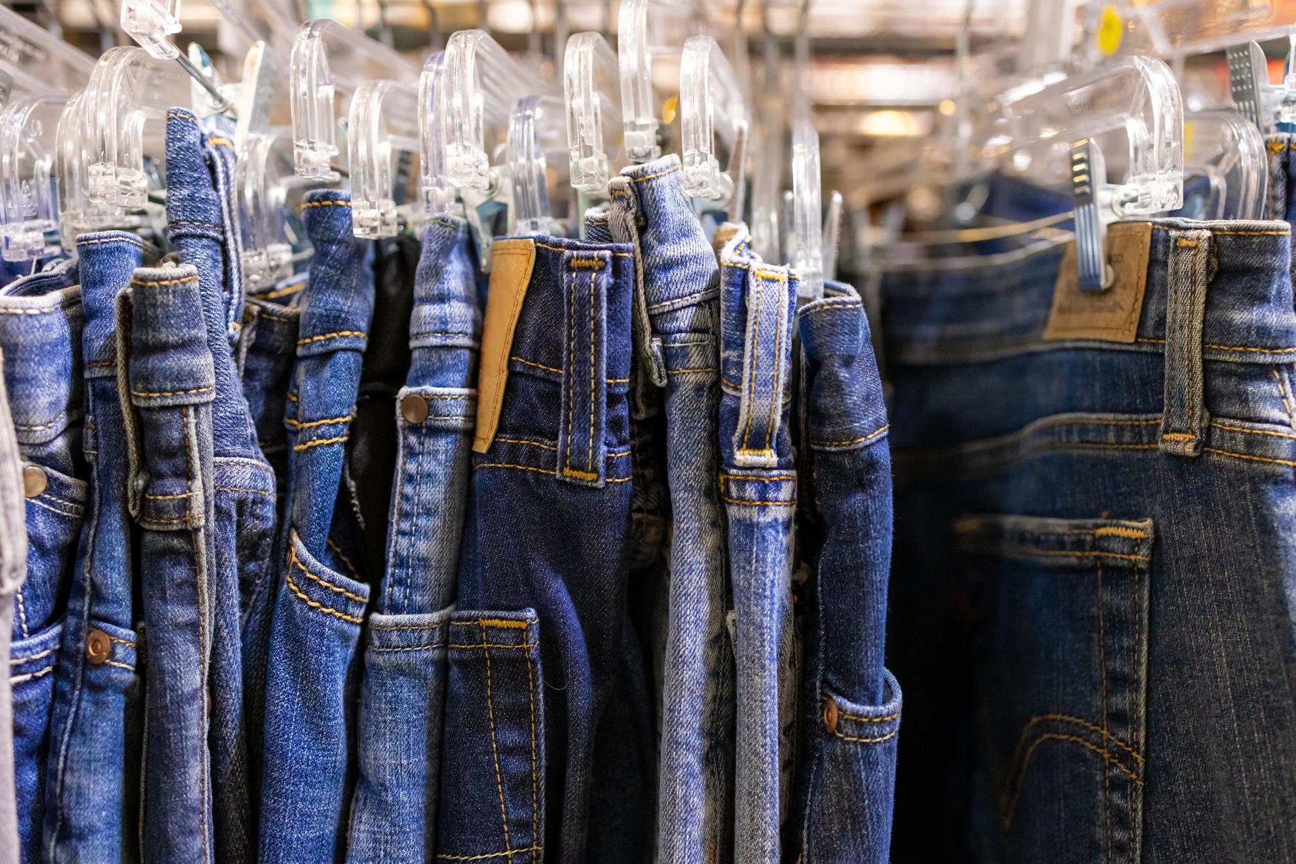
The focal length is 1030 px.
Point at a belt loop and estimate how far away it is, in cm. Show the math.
Pixel: (583, 367)
Endpoints: (581, 483), (586, 253)
Apparent size = sqrt((586 - 581)^2 + (483 - 253)^2) = 230 px
Physical size ≈ 5.3 cm
Distance from the camera = focal length * physical size / apparent size = 1030 * 5.3 / 230 = 23.7 cm
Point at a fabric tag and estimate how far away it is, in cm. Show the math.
Pixel: (499, 329)
Endpoints: (481, 451), (518, 239)
Apparent size = sqrt((518 - 481)^2 + (451 - 239)^2) = 215 px
Physical size ≈ 5.1 cm
Distance from the camera = focal length * physical size / apparent size = 1030 * 5.1 / 215 = 24.4 cm
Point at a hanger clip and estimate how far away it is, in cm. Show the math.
Pixel: (1089, 216)
Endpoints: (1084, 139), (1094, 291)
Apparent size = sqrt((1094 - 1084)^2 + (291 - 139)^2) = 152 px
Physical size ≈ 4.0 cm
Distance from the camera = focal length * physical size / apparent size = 1030 * 4.0 / 152 = 27.1 cm
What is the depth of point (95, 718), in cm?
23.1
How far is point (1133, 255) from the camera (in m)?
0.263
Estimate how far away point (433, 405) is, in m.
0.244
